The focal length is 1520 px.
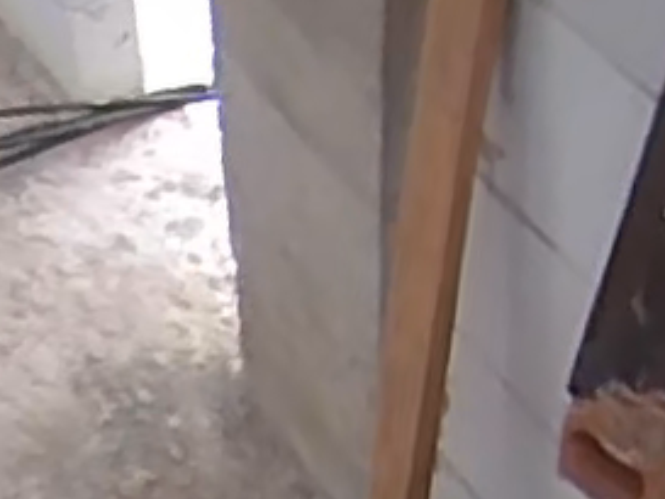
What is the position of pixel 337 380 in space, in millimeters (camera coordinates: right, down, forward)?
(5, 132, 1528)

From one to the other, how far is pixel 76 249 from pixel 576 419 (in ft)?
3.261

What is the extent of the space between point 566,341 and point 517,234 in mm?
89

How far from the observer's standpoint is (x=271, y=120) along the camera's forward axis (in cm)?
135.1

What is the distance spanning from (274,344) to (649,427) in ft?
2.043

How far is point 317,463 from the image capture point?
1.666m

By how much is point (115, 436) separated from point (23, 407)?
0.415 feet

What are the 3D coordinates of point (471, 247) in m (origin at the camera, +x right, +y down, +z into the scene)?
(0.111, -0.002, 1.226)

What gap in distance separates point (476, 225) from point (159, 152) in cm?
95.2

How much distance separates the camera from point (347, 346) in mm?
1478

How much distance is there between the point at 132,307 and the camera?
191.4 cm

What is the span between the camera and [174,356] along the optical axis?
186.2cm

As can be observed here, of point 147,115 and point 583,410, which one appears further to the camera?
point 147,115

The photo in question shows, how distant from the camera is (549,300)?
1158 millimetres

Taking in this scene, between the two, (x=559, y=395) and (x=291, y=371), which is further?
(x=291, y=371)

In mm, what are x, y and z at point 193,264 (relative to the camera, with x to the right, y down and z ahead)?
(-180, 19, 1966)

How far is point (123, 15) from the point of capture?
77.83 inches

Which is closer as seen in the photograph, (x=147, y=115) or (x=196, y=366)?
(x=196, y=366)

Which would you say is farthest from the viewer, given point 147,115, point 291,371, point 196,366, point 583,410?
point 147,115

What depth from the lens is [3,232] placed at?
199.7 centimetres

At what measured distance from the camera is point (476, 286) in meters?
1.260

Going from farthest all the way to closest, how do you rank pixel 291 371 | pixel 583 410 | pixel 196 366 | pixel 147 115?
pixel 147 115, pixel 196 366, pixel 291 371, pixel 583 410

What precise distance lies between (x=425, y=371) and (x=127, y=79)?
974mm
